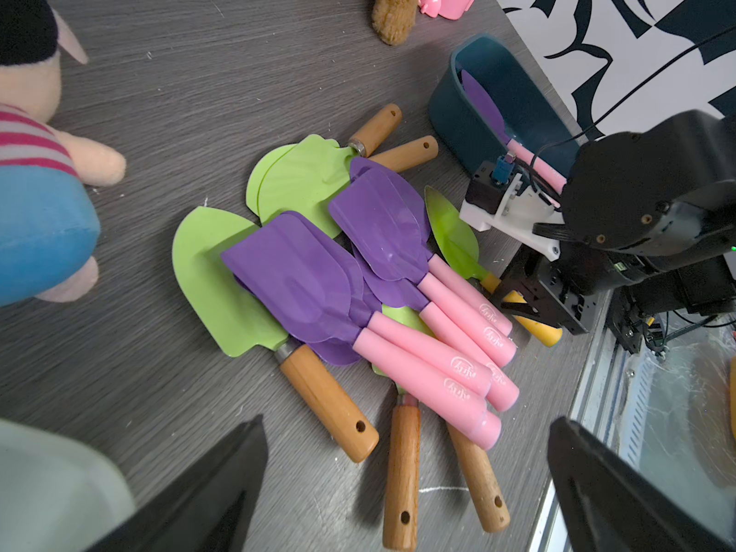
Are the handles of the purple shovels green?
No, they're pink.

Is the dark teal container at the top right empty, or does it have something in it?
It has something in it.

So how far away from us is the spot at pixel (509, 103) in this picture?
Estimated at 42.1cm.

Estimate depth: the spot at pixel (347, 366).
It's 23.0cm away.

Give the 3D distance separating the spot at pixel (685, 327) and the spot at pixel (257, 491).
approx 69.9cm

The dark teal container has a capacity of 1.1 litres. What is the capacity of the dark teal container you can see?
The dark teal container has a capacity of 1.1 litres.

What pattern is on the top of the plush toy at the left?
Pink and white stripes.

